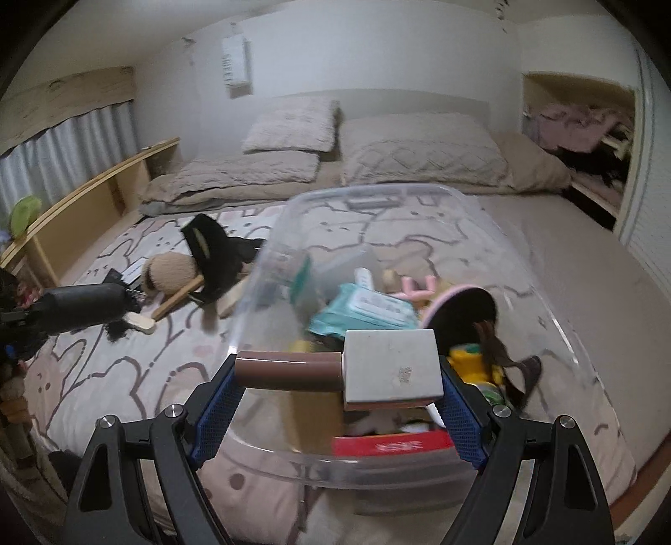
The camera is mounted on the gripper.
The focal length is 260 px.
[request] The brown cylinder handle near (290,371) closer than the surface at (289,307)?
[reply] Yes
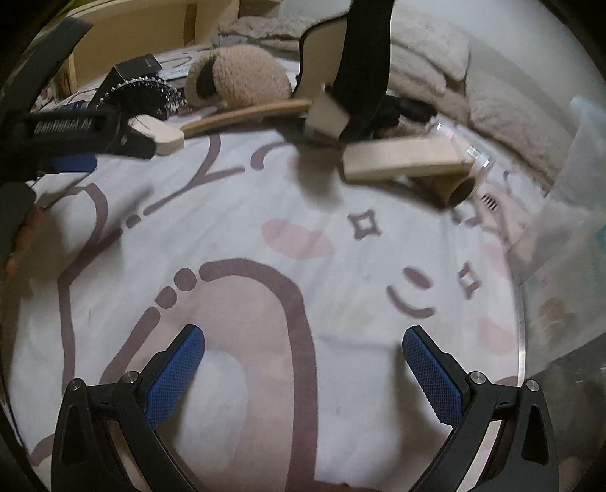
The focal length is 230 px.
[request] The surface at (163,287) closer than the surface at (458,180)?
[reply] Yes
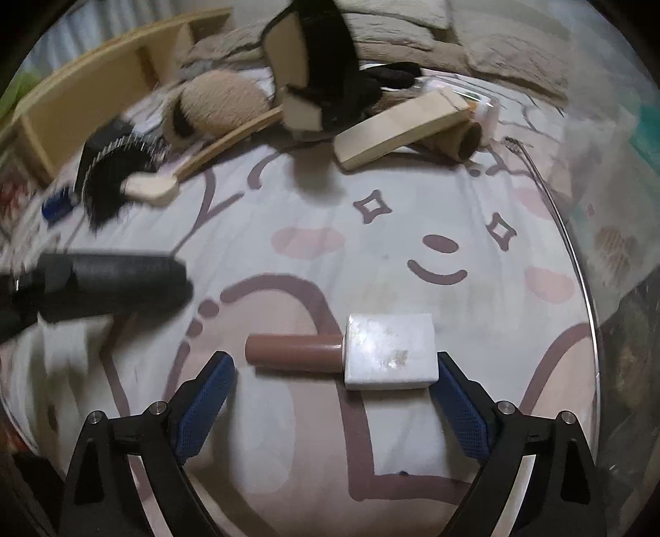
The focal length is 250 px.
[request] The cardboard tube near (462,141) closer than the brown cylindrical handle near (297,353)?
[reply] No
